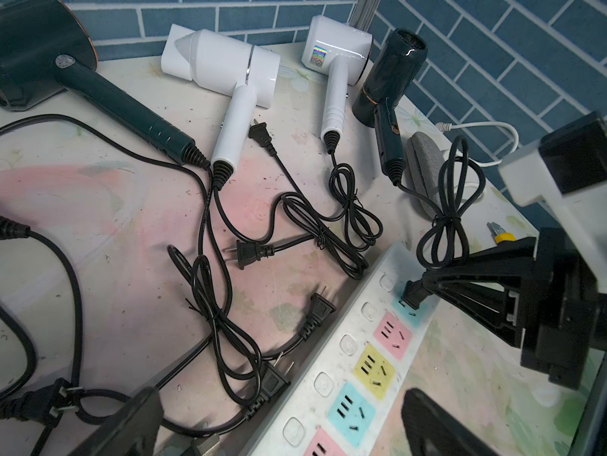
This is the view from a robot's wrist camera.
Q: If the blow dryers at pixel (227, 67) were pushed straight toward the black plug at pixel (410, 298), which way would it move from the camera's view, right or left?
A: right
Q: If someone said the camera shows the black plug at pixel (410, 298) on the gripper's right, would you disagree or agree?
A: agree
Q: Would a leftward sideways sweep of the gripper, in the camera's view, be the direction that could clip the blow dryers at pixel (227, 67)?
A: yes
